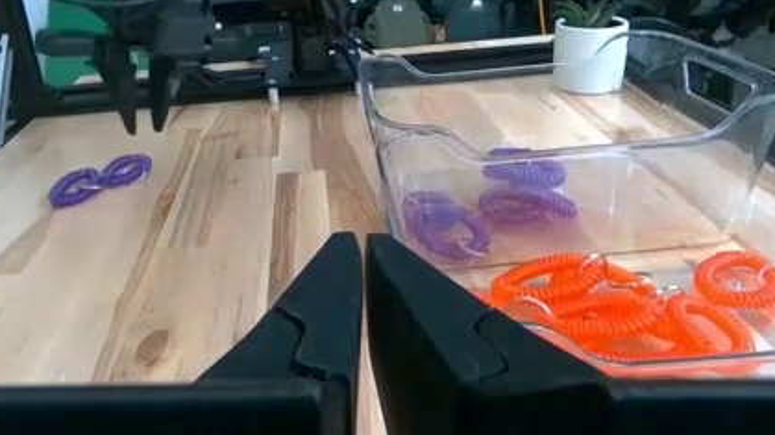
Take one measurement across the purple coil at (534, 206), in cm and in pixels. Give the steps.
Actual span ≈ 6.1 cm
Endpoints: (478, 206), (576, 206)
Apparent span = 576 - 478 = 98 px
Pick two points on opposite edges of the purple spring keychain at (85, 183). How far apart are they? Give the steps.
Actual span ≈ 10.4 cm
Endpoints: (48, 198), (151, 158)
Apparent span = sqrt((151 - 48)^2 + (198 - 158)^2) = 110 px
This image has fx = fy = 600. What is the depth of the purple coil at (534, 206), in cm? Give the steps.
Distance = focal length * actual span / apparent span = 600 * 6.1 / 98 = 37.3 cm
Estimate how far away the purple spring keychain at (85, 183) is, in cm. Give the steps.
Distance = focal length * actual span / apparent span = 600 * 10.4 / 110 = 56.7 cm
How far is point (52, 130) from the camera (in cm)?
70.2
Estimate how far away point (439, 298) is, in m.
0.08
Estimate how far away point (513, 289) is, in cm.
35.7
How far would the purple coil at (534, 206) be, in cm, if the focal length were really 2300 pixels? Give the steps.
Distance = focal length * actual span / apparent span = 2300 * 6.1 / 98 = 143.2 cm
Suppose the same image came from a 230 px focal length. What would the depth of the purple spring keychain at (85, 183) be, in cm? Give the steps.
Distance = focal length * actual span / apparent span = 230 * 10.4 / 110 = 21.7 cm
